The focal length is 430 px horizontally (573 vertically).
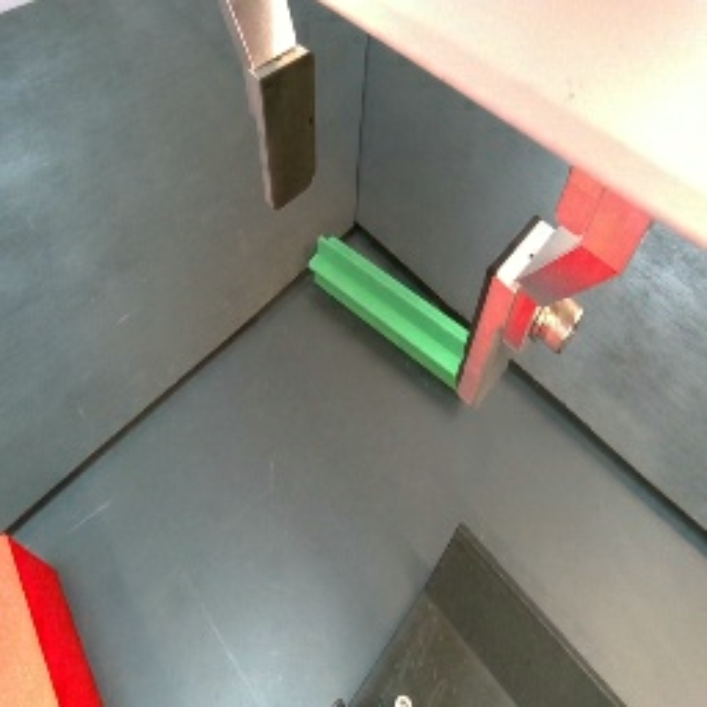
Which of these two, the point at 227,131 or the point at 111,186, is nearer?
the point at 111,186

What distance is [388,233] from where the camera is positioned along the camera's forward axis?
390 mm

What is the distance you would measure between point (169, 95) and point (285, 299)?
14.6 cm

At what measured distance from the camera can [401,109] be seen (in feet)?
1.258

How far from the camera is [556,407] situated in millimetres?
327

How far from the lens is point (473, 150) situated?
35.1 centimetres

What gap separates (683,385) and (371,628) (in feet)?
0.768

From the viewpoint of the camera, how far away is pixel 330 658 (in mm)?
252

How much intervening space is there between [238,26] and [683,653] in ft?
1.089

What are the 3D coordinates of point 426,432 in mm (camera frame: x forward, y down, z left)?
(319, 42, -60)

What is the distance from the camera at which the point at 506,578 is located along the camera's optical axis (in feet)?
0.776

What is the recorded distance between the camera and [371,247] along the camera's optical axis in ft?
1.325

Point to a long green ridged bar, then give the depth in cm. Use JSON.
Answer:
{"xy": [385, 305], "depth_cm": 34.5}

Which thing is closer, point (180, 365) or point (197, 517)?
point (197, 517)

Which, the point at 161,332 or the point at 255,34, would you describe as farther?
the point at 161,332

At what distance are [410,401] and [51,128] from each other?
0.931 ft

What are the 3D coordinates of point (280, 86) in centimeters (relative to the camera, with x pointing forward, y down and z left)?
(13.4, -6.3, 2.0)

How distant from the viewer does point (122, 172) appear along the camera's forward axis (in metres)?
0.303
